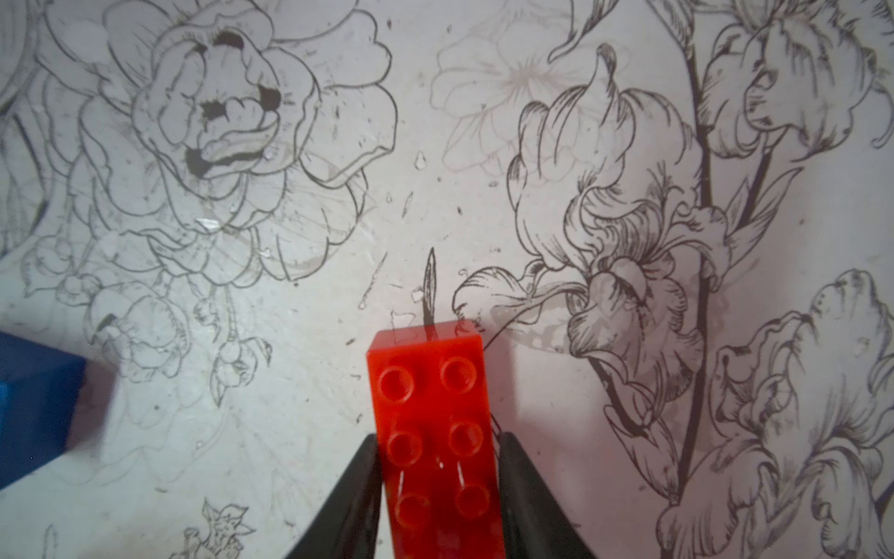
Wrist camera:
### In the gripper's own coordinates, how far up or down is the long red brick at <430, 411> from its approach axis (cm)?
2.0 cm up

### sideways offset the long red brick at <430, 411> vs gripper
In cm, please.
0.3 cm to the left

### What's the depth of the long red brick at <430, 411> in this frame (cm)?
~8.3 cm

